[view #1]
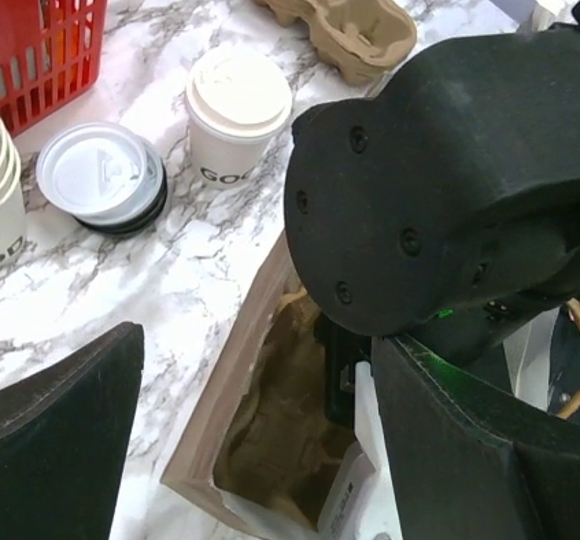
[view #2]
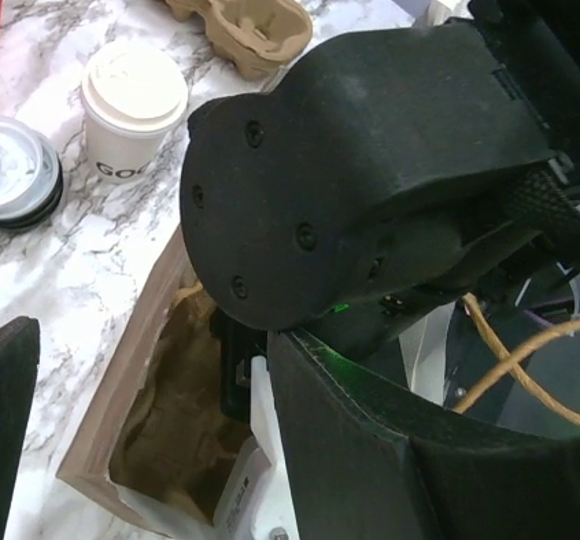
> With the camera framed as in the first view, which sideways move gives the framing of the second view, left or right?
right
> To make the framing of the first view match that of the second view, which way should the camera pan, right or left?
right
